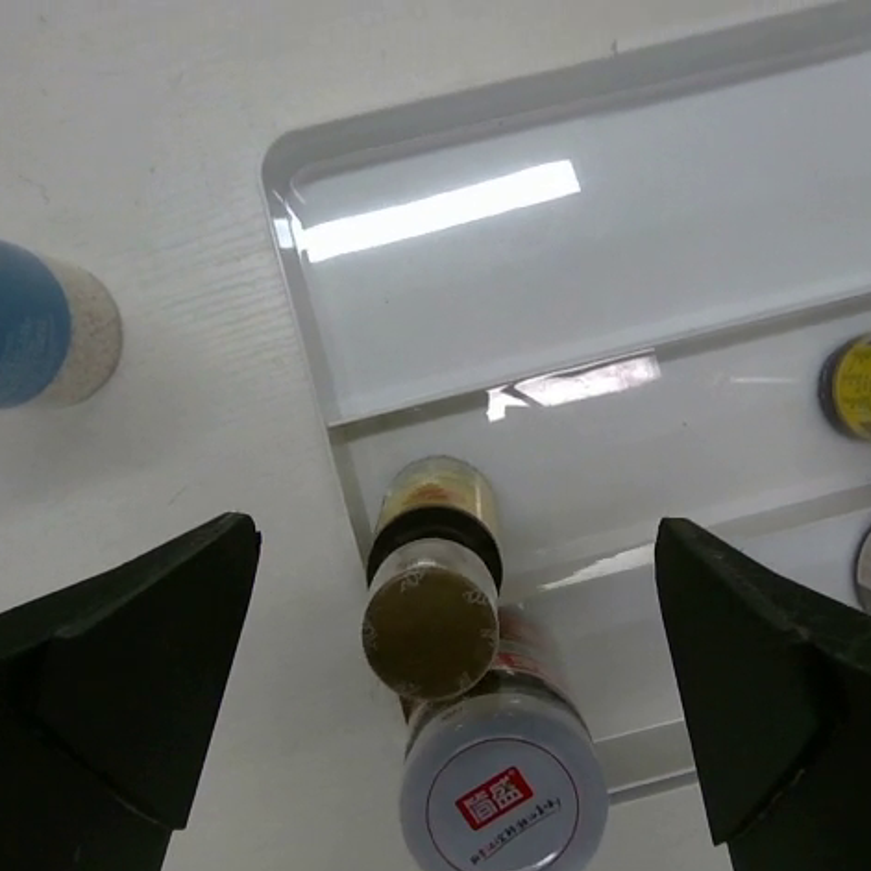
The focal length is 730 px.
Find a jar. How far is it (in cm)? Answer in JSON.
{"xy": [502, 781], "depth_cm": 20.8}
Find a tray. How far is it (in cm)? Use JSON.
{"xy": [579, 282], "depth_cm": 29.2}
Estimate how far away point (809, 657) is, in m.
0.081
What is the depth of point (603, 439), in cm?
29.8
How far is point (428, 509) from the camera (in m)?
0.192
